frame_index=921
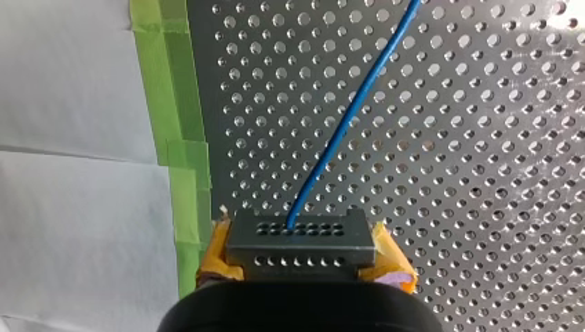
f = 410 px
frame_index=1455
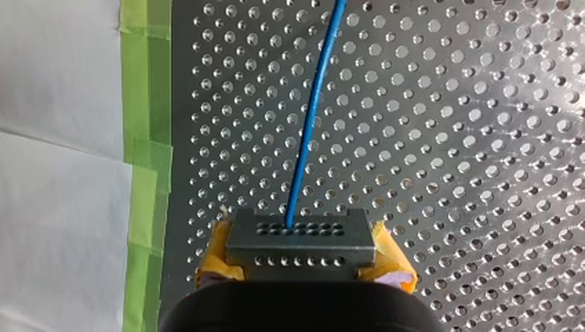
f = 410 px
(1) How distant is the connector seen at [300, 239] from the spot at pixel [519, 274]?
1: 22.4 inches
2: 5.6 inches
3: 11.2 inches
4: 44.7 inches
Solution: 3
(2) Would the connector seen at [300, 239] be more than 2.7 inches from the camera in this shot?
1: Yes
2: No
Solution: 1
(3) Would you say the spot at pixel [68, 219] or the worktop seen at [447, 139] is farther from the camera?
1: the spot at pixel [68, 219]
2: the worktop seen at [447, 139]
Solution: 1
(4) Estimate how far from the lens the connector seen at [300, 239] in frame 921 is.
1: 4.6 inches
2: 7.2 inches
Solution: 1
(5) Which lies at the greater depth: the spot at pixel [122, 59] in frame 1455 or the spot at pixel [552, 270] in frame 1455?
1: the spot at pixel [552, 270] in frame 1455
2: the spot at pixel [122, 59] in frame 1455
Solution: 2
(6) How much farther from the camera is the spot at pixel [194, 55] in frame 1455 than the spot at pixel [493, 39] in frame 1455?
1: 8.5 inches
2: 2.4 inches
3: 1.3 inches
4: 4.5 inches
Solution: 2
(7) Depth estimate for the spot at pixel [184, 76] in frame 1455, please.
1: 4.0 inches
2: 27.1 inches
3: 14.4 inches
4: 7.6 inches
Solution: 3
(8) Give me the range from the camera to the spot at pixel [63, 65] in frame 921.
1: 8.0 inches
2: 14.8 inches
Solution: 2
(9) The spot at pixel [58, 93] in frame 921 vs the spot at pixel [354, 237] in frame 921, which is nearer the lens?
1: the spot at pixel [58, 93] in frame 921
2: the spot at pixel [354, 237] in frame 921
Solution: 2
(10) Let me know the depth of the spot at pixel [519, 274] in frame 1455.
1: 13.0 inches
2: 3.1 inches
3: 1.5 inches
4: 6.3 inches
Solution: 1
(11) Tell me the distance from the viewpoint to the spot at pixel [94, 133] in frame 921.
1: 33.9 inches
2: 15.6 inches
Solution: 2
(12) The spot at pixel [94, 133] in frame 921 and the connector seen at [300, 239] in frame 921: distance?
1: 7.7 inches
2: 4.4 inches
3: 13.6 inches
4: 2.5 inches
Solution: 3
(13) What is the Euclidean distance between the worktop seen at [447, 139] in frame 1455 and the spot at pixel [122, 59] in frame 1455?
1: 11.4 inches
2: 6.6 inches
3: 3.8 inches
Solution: 1
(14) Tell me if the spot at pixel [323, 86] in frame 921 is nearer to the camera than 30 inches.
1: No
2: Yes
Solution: 2
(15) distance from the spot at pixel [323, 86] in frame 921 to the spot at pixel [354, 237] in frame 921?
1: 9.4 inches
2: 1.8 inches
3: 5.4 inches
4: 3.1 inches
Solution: 1
